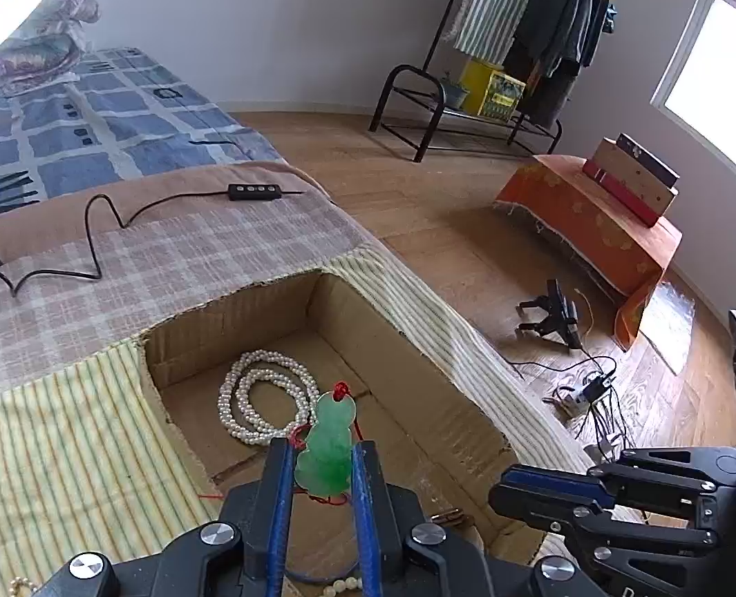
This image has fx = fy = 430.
How far back from the lens is pixel [472, 47] (cm)? Roughly is fine. Format: JSON -> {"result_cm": 164}
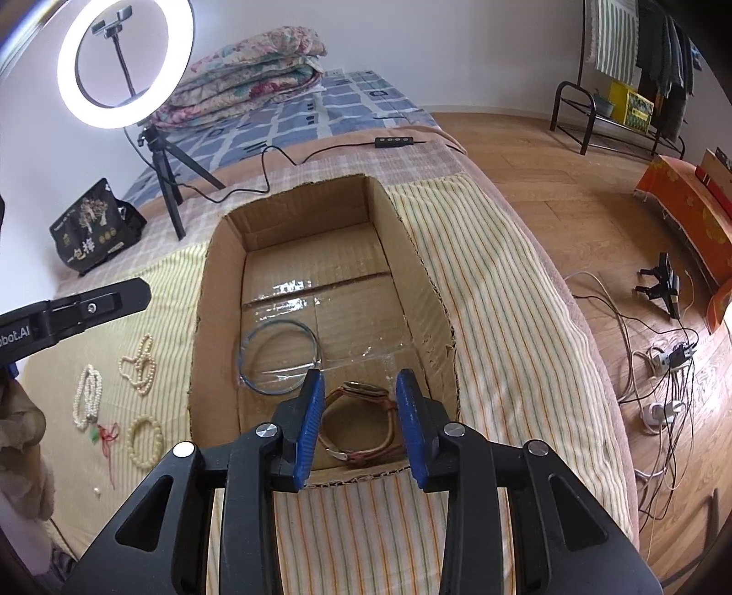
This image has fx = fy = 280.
How far back from the lens is pixel [509, 348] (cm)? Roughly is fine. Format: JSON -> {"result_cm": 21}
